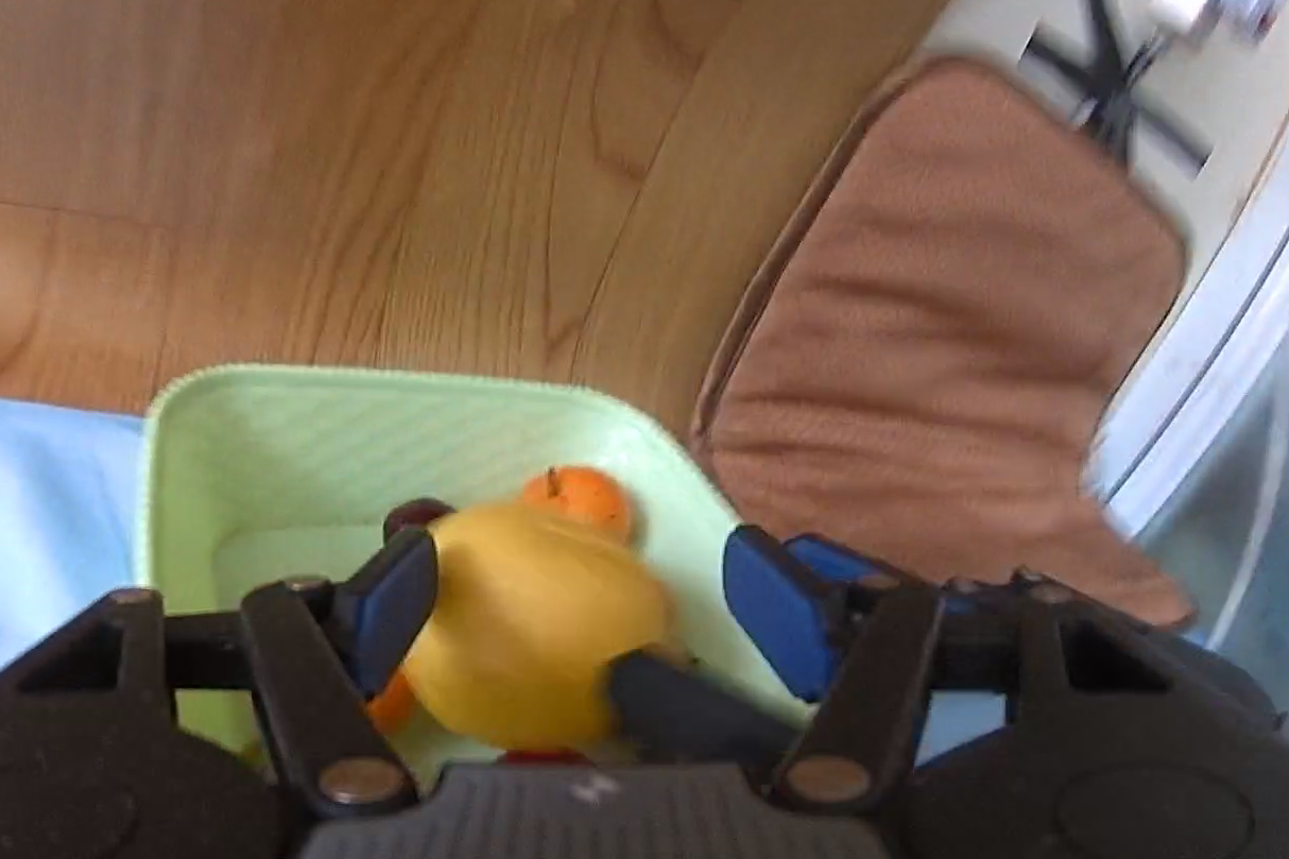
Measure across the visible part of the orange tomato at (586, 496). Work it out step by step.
Real span: about 3.5 cm
Edges: (536, 475), (631, 515)
Span in the image = sqrt((631 - 536)^2 + (515 - 475)^2) = 103 px
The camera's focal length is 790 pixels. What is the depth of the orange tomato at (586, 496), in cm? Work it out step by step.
Distance = focal length * real span / span in the image = 790 * 3.5 / 103 = 26.8 cm
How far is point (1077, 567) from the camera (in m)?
0.403
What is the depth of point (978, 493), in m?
0.434
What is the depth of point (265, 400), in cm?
22.6
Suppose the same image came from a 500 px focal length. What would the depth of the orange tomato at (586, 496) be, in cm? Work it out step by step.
Distance = focal length * real span / span in the image = 500 * 3.5 / 103 = 17.0 cm
